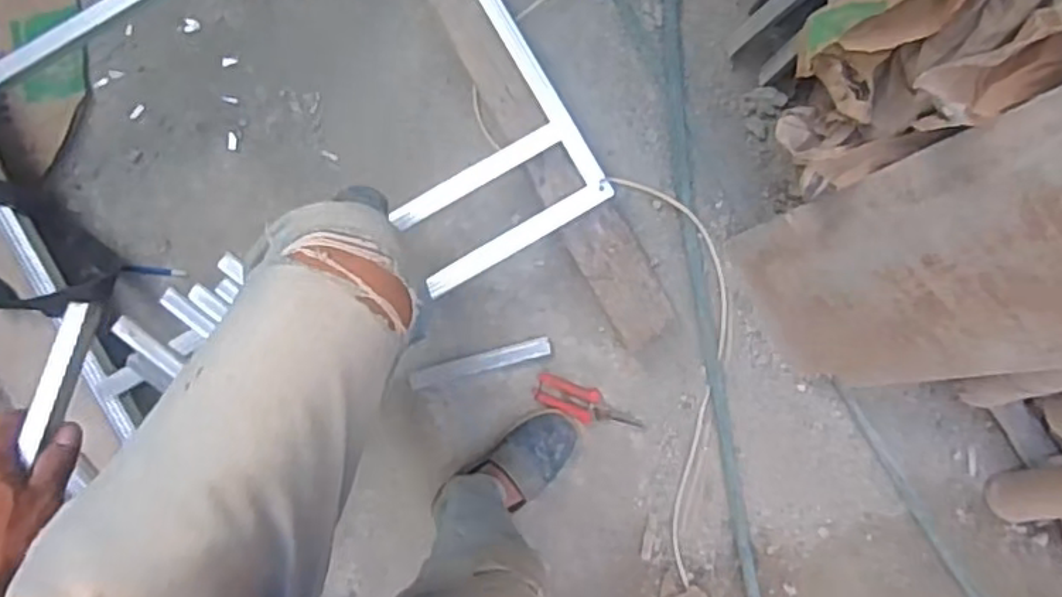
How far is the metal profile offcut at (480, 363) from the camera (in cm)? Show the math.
Edges: (409, 383), (551, 347)
True span across the line of sight ≈ 22.0 cm
Apparent span = √((551 - 409)² + (383 - 347)²) = 146 px
Focal length ≈ 790 px
Depth = focal length · true span / apparent span = 790 · 22.0 / 146 = 119.0 cm
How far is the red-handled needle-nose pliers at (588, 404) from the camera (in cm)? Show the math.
Edges: (533, 388), (643, 426)
True span across the line of sight ≈ 17.3 cm
Apparent span = √((643 - 533)² + (426 - 388)²) = 116 px
Depth = focal length · true span / apparent span = 790 · 17.3 / 116 = 117.8 cm
